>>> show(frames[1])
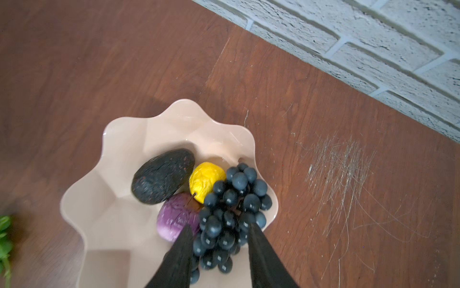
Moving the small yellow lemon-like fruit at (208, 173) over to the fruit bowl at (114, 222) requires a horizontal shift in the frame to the left.
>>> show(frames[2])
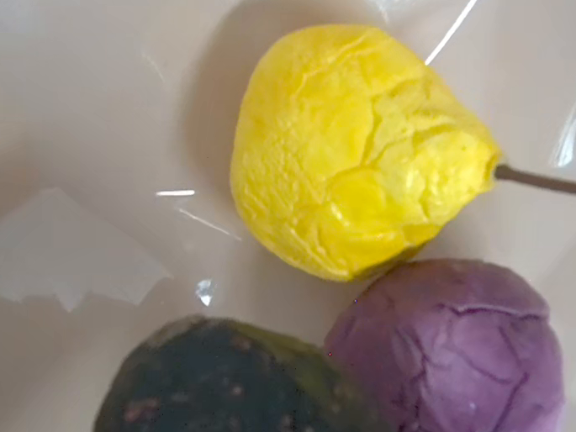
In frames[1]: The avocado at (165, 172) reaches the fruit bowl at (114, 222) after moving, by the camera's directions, 7.3 centimeters to the left, 6.6 centimeters down and 1.0 centimeters forward.
